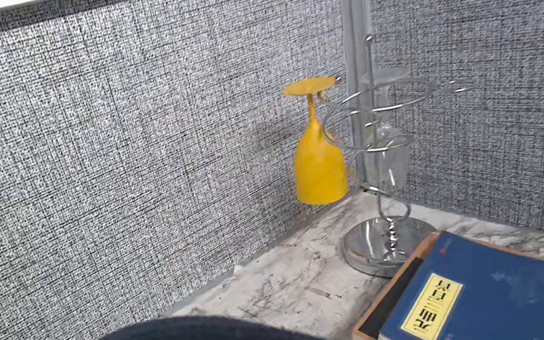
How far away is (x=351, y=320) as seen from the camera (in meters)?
0.543

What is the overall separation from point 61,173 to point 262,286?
350 mm

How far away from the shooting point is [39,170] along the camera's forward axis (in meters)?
0.486

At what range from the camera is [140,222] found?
1.967 feet

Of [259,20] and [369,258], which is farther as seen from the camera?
[259,20]

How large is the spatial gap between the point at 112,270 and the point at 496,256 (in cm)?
50.2

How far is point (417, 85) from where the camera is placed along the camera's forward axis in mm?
807

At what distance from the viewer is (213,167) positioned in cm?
68.5

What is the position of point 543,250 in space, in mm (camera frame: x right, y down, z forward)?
(358, 106, 609)

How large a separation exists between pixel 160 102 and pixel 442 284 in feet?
1.429

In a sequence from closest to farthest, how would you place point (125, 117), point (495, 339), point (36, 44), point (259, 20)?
point (495, 339), point (36, 44), point (125, 117), point (259, 20)

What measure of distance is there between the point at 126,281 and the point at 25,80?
315 millimetres

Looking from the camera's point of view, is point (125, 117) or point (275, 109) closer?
point (125, 117)

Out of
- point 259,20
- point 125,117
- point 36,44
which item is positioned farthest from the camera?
point 259,20

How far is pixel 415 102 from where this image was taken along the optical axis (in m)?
0.810

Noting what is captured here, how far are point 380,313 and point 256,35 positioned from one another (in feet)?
1.551

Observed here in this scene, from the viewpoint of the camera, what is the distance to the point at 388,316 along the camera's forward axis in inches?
17.35

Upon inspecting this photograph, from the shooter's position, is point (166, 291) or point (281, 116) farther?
point (281, 116)

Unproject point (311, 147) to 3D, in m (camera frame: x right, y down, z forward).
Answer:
(0.054, -0.029, 0.618)

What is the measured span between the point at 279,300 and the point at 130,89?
370 mm

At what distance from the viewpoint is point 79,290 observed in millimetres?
540

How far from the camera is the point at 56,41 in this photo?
48.5 cm

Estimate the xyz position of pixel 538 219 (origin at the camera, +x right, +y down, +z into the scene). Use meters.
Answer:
(0.415, 0.079, 0.723)
